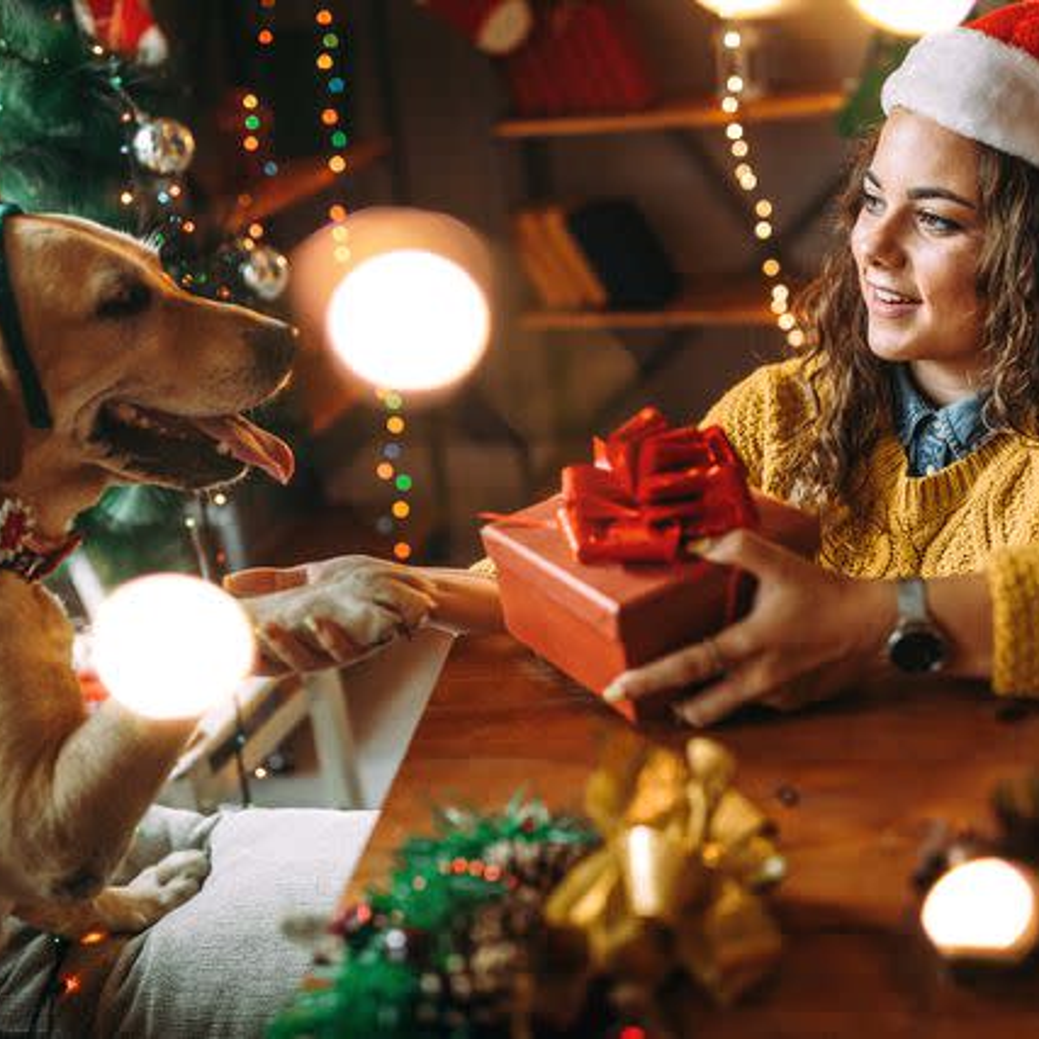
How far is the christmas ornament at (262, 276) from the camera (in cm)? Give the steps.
Edges: (266, 245), (266, 301)
True size ≈ 9.2 cm
Apparent size = 301 - 245 = 56 px
Focal length ≈ 1360 px
Depth = focal length × true size / apparent size = 1360 × 9.2 / 56 = 223.4 cm
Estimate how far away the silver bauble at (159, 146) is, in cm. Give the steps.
Edges: (131, 147), (195, 147)
True size ≈ 9.4 cm
Apparent size = 195 - 131 = 64 px
Depth = focal length × true size / apparent size = 1360 × 9.4 / 64 = 199.8 cm
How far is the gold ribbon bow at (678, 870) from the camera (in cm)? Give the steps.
Edges: (709, 740), (711, 998)
True size ≈ 14.5 cm
Apparent size = √((711 - 709)² + (998 - 740)²) = 258 px
Depth = focal length × true size / apparent size = 1360 × 14.5 / 258 = 76.4 cm
